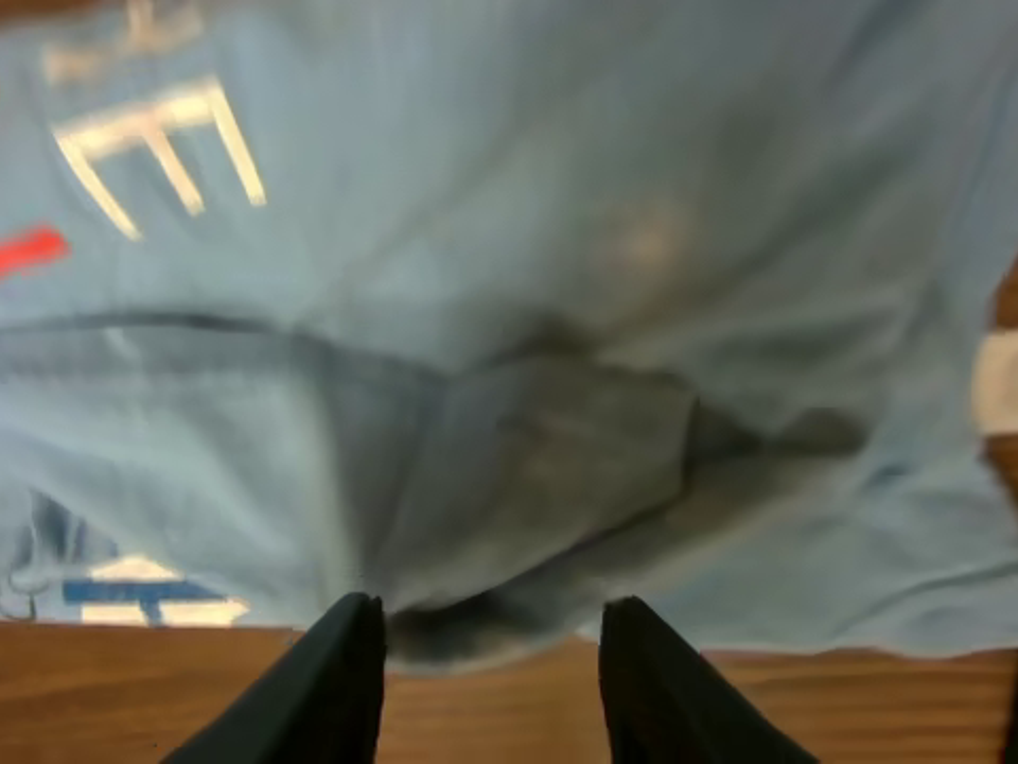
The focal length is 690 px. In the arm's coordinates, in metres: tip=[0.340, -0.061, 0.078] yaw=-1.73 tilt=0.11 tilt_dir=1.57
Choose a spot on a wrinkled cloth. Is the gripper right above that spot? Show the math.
Wrinkled cloth: at (522, 378)
Going straight down, the gripper lands at: (522, 411)
Gap right in the picture: about 0.000 m
Gap up in the picture: about 0.007 m
Picture right, in the arm's axes = (cos(yaw), sin(yaw)) = (cos(-1.73), sin(-1.73)) = (-0.159, -0.987)
Picture up, in the arm's axes = (-sin(yaw), cos(yaw)) = (0.987, -0.159)
Move = gap right * picture right + gap up * picture up = 0.000 * (-0.159, -0.987) + 0.007 * (0.987, -0.159) = (0.007, -0.001) m
Goal = tip + move = (0.340, -0.061) + (0.007, -0.001) = (0.347, -0.062) m
Length of the move = sqrt(0.007^2 + (-0.001)^2) = 0.007 m
Lined up (within 0.02 m)? 0.007 < 0.02, so yes
